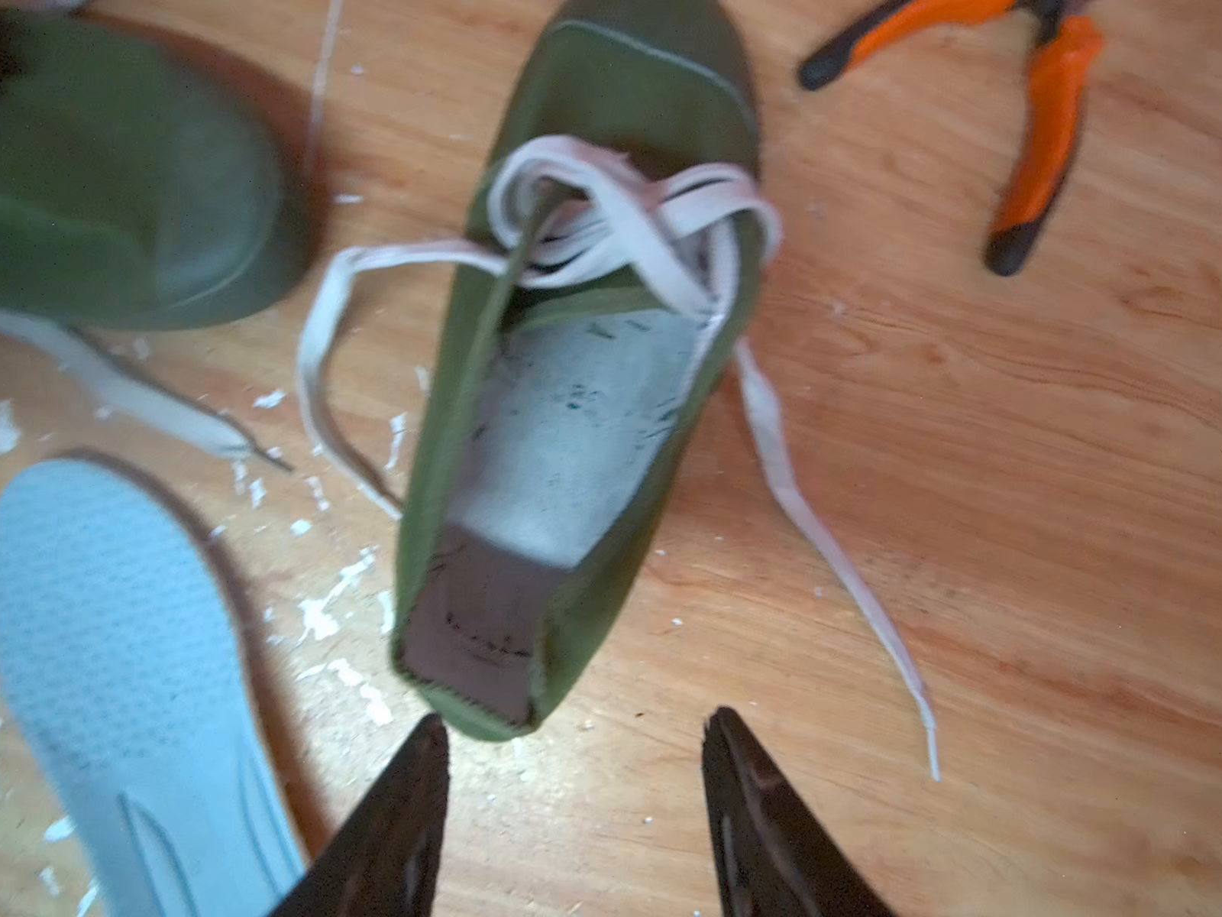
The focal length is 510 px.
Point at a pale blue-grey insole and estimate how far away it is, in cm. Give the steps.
Pixel: (117, 659)
Edge pixels: (18, 727), (243, 663)
Apparent size = √((243 − 18)² + (727 − 663)²) = 234 px
Actual size ≈ 8.7 cm
Distance = focal length × actual size / apparent size = 510 × 8.7 / 234 = 19.0 cm
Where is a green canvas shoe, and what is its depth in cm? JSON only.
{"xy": [560, 429], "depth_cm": 20.2}
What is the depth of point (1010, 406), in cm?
22.9
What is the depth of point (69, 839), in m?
0.196
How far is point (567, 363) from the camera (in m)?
0.203
